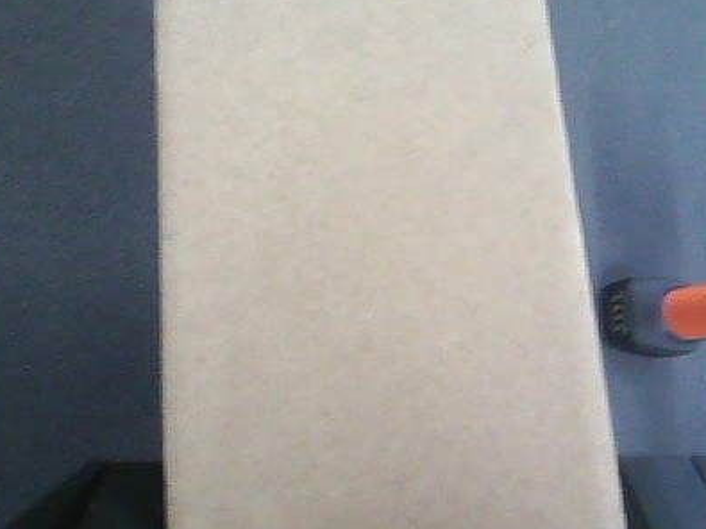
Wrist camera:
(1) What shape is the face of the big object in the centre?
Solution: Roughly rectangular
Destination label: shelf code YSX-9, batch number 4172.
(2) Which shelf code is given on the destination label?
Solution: YSX-9
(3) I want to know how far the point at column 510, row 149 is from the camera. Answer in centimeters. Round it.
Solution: 9
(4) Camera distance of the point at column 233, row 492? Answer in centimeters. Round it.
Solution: 8
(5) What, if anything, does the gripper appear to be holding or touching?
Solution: It's not clear whether the gripper is touching anything, though a large tan object is right in front of it.
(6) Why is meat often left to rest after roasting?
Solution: Resting helps the meat keep more of its juices when it is cut.
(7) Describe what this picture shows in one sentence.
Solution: A plain tan, cardboard-like box fills the middle of the view over a dark blue-grey surface, with a dark object with an orange part at the right edge.
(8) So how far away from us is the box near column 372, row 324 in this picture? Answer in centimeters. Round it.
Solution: 9
